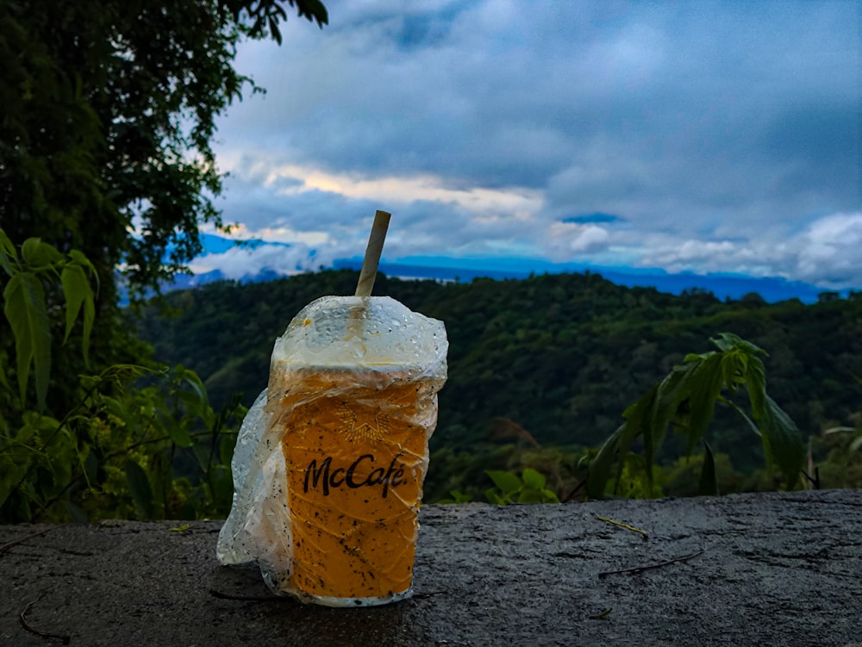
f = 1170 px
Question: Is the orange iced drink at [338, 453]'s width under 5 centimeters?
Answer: No

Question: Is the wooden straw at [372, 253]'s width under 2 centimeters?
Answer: Yes

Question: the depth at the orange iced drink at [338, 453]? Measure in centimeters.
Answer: Approximately 60.4 centimeters

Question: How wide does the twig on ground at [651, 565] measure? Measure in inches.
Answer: Approximately 0.1 inches

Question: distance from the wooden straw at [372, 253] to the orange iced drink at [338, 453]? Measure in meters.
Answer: Approximately 0.110 meters

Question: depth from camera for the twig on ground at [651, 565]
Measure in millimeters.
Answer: Approximately 698 millimeters

